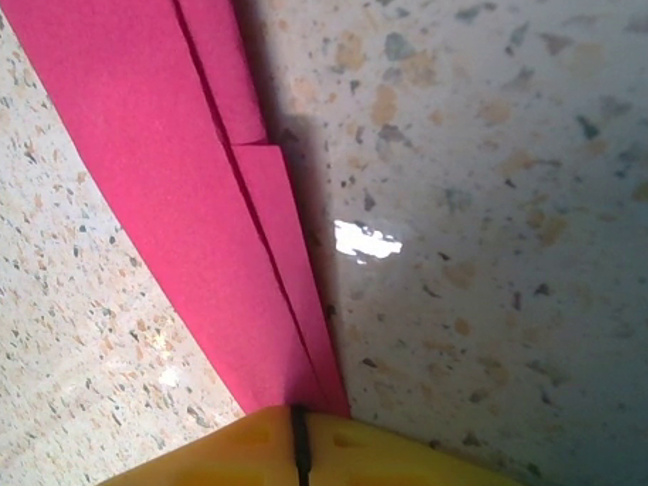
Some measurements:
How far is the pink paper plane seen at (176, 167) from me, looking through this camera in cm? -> approximately 8.5 cm
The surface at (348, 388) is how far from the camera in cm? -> approximately 8.4 cm
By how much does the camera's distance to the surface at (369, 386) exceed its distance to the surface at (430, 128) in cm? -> approximately 2.1 cm
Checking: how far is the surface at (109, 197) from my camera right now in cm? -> approximately 9.9 cm
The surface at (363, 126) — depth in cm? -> approximately 6.5 cm
